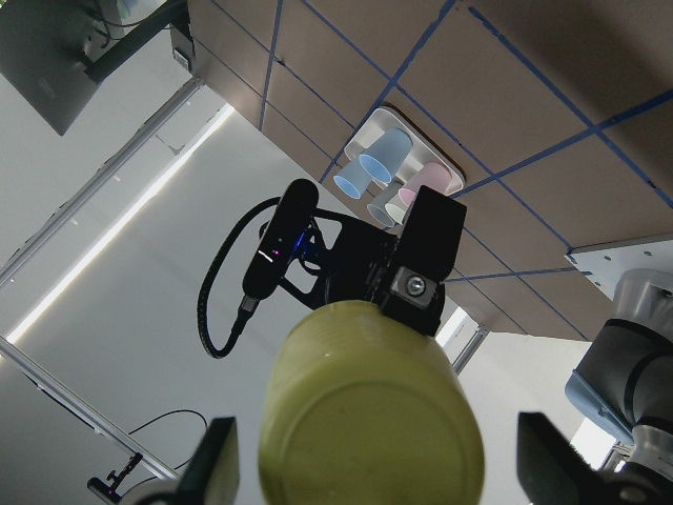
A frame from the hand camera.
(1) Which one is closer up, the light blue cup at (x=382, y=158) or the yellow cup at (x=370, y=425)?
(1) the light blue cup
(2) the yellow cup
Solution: 2
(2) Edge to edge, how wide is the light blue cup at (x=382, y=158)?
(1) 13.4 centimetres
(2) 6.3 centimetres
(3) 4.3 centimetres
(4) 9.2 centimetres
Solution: 2
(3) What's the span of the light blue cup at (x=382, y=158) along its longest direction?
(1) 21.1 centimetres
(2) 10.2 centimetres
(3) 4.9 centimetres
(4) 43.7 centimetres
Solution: 2
